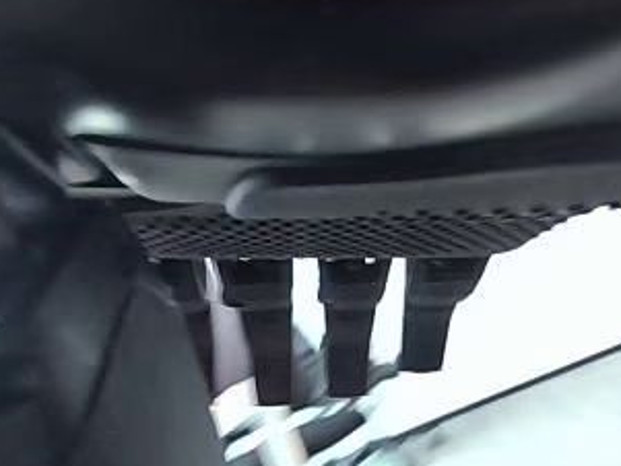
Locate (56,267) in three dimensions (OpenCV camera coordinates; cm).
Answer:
(-2.1, 0.3, 5.4)

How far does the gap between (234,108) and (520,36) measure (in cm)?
2.4

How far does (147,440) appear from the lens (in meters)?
0.058

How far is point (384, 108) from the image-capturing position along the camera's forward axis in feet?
0.180

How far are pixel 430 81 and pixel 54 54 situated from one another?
0.029 metres

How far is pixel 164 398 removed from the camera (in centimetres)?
6.2

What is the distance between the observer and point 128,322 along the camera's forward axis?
0.200 feet

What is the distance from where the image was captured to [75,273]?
0.056m

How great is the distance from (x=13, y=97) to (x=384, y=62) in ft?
0.097

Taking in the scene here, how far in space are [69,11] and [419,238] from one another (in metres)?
0.053

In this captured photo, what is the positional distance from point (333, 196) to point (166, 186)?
1.7cm

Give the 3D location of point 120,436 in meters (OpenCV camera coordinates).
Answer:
(-0.017, 0.018, 0.055)

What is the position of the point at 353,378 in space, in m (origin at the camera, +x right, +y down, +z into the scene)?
(0.012, 0.041, 0.170)

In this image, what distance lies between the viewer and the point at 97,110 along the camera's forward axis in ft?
0.176

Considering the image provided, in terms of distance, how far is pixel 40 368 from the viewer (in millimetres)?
50

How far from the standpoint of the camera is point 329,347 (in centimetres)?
16.3

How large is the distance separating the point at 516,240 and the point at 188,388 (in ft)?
0.175

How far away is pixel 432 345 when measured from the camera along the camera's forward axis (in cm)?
15.2
